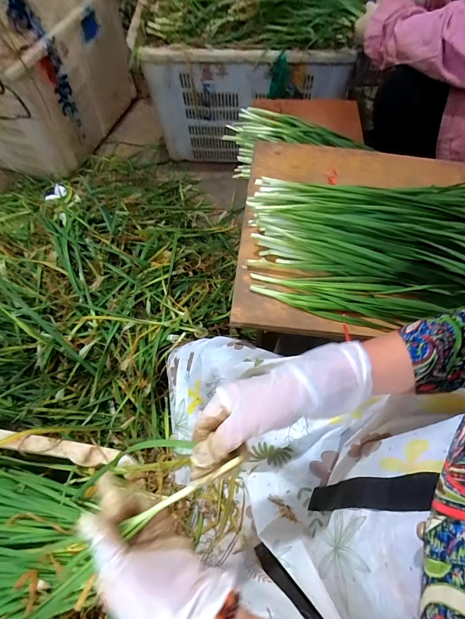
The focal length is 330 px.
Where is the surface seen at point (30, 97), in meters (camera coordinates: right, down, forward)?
(-0.567, -0.581, 1.057)

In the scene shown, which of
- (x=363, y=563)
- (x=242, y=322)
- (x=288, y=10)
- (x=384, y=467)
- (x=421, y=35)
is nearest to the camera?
(x=363, y=563)

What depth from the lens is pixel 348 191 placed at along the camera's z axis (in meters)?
0.496

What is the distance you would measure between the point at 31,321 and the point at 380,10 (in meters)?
1.013

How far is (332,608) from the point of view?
280 mm

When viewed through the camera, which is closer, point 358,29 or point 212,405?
point 212,405

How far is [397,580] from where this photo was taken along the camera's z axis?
0.723 ft

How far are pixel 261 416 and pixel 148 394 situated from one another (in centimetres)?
51.6

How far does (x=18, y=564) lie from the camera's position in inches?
15.68

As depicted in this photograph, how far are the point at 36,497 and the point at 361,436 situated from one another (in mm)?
453

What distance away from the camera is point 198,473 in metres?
0.267

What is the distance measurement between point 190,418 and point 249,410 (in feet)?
1.054

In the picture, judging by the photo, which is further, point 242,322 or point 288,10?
point 288,10

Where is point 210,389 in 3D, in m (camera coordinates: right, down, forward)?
(-0.033, 0.134, 0.515)

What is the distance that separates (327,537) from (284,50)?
1.086m

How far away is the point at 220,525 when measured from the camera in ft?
1.524

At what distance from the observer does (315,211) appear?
19.11 inches

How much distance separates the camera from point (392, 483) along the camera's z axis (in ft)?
0.901

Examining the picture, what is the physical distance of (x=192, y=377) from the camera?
575mm

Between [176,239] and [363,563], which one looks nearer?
[363,563]

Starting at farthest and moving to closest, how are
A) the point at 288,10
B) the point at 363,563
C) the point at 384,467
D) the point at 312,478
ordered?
the point at 288,10, the point at 312,478, the point at 384,467, the point at 363,563

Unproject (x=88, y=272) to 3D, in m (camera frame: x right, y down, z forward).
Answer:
(-0.352, -0.078, 0.848)

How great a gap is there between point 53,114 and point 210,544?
127.4 centimetres
